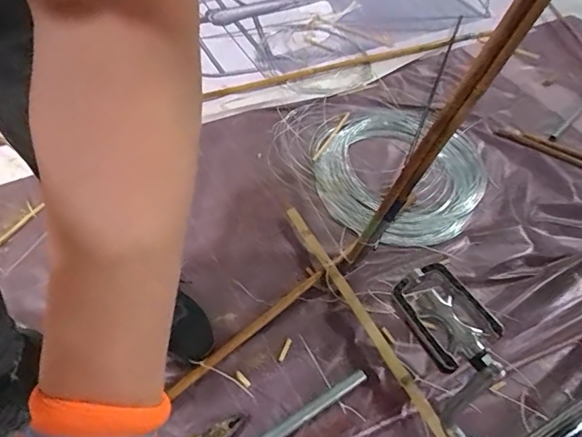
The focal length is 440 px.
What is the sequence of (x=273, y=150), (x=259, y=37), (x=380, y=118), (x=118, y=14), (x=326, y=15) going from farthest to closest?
1. (x=326, y=15)
2. (x=259, y=37)
3. (x=380, y=118)
4. (x=273, y=150)
5. (x=118, y=14)

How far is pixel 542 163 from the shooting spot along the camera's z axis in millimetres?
1355

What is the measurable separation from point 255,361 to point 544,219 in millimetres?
877

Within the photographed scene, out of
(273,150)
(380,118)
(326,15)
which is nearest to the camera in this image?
(273,150)

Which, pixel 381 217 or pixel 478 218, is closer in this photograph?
pixel 381 217

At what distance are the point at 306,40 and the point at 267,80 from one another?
296 millimetres

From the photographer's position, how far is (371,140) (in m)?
1.286

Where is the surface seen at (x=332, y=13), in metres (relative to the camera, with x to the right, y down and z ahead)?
(0.169, -0.839, 1.814)

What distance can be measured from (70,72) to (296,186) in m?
0.960

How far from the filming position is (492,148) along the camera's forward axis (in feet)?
4.649

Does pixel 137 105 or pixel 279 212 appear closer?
pixel 137 105

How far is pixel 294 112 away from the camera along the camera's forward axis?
129.3 cm

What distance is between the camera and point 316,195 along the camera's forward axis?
45.37 inches

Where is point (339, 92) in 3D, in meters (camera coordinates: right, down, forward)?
(0.157, -0.412, 1.447)

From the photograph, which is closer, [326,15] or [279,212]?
[279,212]

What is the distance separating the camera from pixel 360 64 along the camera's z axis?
156.2 centimetres

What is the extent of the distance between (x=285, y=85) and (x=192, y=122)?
1258 millimetres

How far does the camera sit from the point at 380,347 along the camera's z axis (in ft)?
2.916

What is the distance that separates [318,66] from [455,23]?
0.800 m

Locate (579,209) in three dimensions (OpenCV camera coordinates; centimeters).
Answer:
(81.8, -2.6, 125.5)

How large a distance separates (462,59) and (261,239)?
1107 millimetres

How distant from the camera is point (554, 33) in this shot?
6.540 ft

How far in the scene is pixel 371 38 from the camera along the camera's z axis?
67.74 inches
